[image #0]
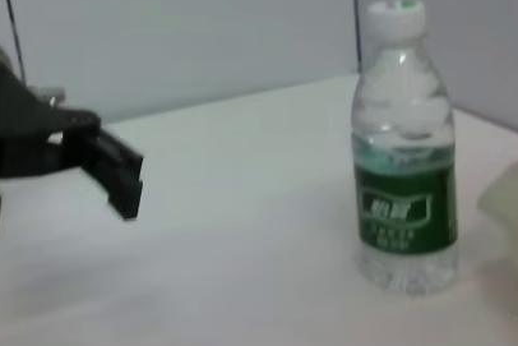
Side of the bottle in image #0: right.
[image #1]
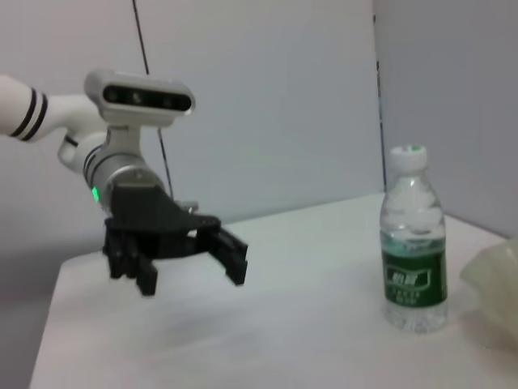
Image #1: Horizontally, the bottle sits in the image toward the right.
